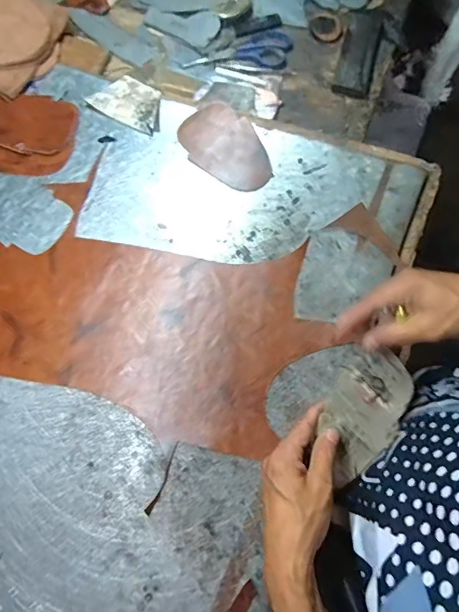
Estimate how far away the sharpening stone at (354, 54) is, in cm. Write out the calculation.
Edges: (372, 10), (348, 97)
True span ≈ 14.3 cm
Span in pixels = √((372 - 348)² + (97 - 10)²) = 90 px
Focal length ≈ 430 px
Distance = focal length × true span / span in pixels = 430 × 14.3 / 90 = 68.3 cm
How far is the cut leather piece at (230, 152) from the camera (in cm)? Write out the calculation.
Edges: (185, 119), (271, 177)
True span ≈ 15.0 cm
Span in pixels = √((271 - 185)² + (177 - 119)²) = 104 px
Distance = focal length × true span / span in pixels = 430 × 15.0 / 104 = 62.0 cm
